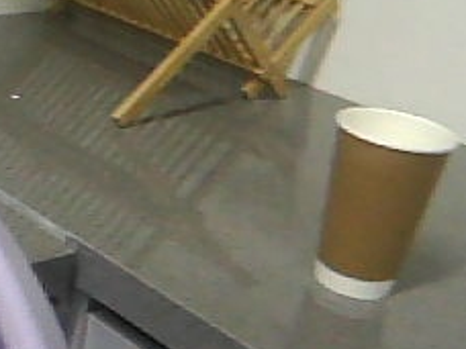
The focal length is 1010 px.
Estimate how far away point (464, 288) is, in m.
0.846
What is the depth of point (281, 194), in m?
0.968
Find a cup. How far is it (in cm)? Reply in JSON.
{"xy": [389, 154], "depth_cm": 72.0}
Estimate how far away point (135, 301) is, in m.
0.773
